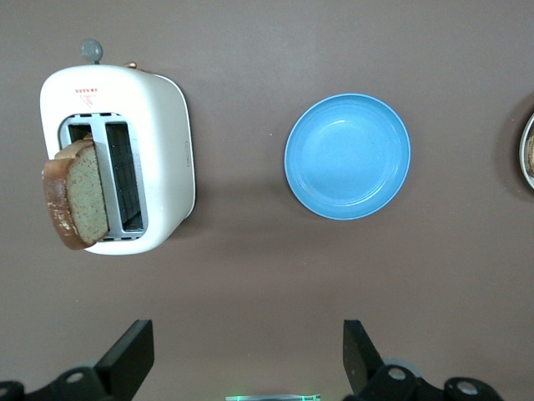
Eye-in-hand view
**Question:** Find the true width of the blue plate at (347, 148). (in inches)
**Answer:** About 7.7 inches, judging by the image.

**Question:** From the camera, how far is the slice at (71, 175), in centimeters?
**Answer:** Roughly 31.2 centimeters from the viewpoint.

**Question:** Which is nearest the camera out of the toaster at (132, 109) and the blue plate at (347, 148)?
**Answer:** Going with the toaster.

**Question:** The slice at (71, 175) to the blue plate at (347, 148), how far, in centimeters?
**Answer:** Looks like 38.5 centimeters.

